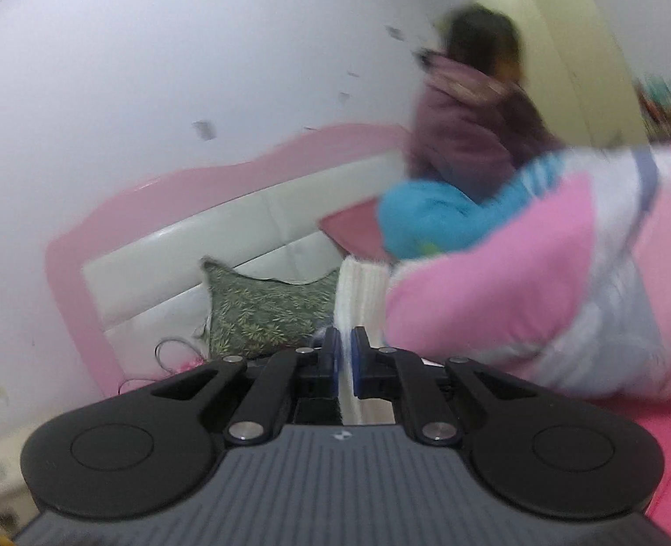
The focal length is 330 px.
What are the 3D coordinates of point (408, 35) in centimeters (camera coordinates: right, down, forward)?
(41.0, -135.2, 148.8)

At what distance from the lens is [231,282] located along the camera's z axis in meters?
0.80

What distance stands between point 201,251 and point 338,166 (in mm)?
588

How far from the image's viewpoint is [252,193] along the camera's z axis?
3.340 feet

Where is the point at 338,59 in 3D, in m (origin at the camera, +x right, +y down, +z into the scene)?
(0.009, -0.958, 1.257)

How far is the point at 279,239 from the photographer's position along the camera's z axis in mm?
1042

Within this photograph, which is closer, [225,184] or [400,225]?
[400,225]

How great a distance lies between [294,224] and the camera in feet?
3.51

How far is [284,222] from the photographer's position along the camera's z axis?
105.6 cm

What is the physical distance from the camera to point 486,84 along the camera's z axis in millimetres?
535

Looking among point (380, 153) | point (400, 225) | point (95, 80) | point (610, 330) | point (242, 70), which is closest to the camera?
point (610, 330)

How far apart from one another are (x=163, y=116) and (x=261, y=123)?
35.9 centimetres

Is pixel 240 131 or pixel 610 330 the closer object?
pixel 610 330

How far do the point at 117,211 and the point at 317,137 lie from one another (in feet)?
2.49

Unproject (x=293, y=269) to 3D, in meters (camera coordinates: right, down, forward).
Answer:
(-0.133, -0.010, 1.049)

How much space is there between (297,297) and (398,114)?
1.06 m

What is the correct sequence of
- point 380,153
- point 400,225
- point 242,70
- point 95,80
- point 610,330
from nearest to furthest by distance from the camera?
point 610,330 < point 400,225 < point 95,80 < point 242,70 < point 380,153

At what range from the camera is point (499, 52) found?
0.52 metres

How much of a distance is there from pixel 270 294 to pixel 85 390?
68.5cm

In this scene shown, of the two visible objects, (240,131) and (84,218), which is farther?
(240,131)

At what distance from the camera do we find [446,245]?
1.664ft

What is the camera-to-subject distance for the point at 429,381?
77mm

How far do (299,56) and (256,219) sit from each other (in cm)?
75.9
